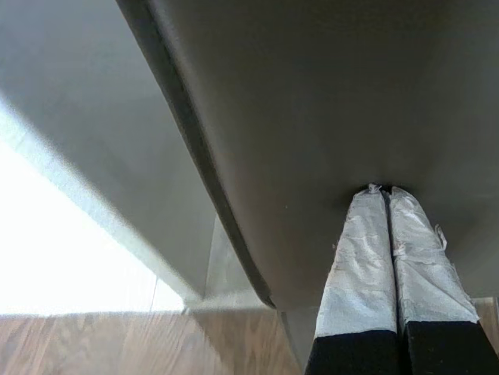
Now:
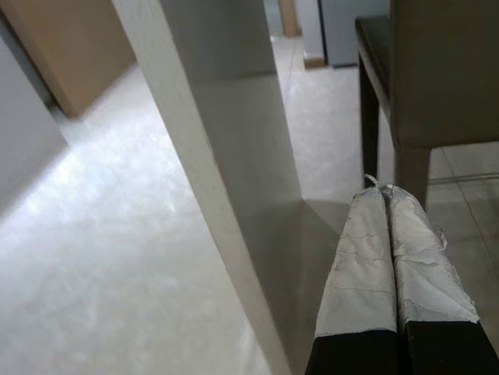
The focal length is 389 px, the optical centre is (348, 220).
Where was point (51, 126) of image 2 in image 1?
out of view
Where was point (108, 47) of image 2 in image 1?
out of view
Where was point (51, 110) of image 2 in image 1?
out of view
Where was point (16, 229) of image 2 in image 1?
out of view
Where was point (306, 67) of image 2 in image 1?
out of view
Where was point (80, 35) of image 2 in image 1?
out of view
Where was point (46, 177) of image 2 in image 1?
out of view
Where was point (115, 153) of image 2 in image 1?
out of view
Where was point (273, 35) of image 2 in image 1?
out of view
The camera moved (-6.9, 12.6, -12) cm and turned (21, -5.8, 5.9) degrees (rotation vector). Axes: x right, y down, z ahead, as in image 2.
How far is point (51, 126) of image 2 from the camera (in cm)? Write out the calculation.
Same point in image 1: out of view, so can't triangulate
Depth ≈ 156.0 cm
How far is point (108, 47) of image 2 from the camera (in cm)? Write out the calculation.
Same point in image 1: out of view, so can't triangulate
Depth ≈ 214.6 cm
